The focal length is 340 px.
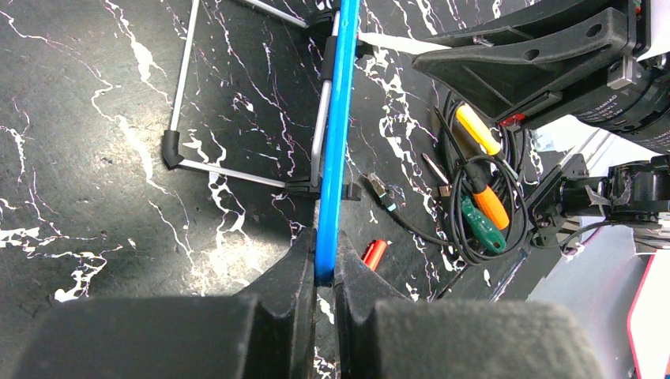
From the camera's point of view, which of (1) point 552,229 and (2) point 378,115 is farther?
(1) point 552,229

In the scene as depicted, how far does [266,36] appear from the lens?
0.983ft

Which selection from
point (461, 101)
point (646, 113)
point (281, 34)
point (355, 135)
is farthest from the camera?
point (461, 101)

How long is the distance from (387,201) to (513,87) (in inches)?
6.07

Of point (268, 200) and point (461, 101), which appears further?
point (461, 101)

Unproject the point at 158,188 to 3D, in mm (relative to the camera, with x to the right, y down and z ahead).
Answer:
(-126, -3, 251)

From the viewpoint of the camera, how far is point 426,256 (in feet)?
1.30

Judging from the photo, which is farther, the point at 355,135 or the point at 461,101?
the point at 461,101

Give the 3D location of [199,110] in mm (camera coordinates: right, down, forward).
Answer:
(-102, -65, 267)

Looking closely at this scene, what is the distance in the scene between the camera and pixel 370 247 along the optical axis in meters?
0.35

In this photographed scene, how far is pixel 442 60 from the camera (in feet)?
0.81

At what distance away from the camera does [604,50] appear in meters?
0.19

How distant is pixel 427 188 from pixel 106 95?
321 mm

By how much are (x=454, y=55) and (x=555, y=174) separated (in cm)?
42.1

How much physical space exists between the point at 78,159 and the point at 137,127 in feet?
0.14

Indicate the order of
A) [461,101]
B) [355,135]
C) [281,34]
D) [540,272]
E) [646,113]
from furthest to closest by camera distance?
1. [540,272]
2. [461,101]
3. [355,135]
4. [281,34]
5. [646,113]

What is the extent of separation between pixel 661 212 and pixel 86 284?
0.61 metres

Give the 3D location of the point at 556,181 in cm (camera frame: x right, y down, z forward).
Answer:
(36.6, -1.8, 54.4)

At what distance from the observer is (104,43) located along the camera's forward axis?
235 mm

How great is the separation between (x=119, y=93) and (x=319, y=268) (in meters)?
0.21

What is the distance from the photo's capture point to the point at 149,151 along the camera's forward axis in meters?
0.25

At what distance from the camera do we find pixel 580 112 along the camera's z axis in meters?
0.24

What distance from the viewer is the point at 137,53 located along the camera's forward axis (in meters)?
0.25
